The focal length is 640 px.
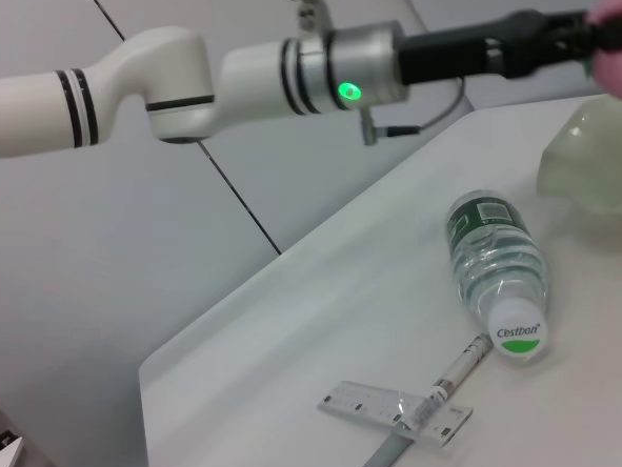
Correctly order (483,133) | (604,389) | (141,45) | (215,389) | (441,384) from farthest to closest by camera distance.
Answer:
(483,133)
(215,389)
(141,45)
(441,384)
(604,389)

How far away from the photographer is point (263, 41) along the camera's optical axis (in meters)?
0.838

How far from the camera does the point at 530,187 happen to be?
0.592 meters

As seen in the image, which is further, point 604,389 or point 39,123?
point 39,123

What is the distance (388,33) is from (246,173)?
467 mm

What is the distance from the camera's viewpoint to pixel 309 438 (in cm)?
45.3

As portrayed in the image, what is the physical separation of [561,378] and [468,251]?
0.348ft

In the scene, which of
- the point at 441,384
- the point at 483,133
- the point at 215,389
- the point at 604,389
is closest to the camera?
the point at 604,389

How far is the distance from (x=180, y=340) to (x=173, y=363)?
0.061 m

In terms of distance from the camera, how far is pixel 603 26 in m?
0.367

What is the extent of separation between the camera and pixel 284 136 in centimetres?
87.1

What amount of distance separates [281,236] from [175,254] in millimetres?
150

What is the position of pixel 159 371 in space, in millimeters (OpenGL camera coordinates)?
(-179, -164, -761)

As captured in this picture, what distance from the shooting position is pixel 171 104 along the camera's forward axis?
474 millimetres

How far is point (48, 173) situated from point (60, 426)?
318mm

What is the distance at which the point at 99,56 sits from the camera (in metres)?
0.775

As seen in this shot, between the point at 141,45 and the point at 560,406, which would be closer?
the point at 560,406

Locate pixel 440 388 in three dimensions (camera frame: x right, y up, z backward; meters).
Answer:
(0.081, -0.097, -0.398)

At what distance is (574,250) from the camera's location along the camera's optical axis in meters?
0.459

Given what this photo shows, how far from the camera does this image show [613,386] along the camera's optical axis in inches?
13.00

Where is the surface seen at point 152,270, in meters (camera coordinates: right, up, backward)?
(-0.207, -0.049, -0.835)

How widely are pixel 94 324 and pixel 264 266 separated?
23.4cm

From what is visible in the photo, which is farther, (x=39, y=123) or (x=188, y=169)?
(x=188, y=169)
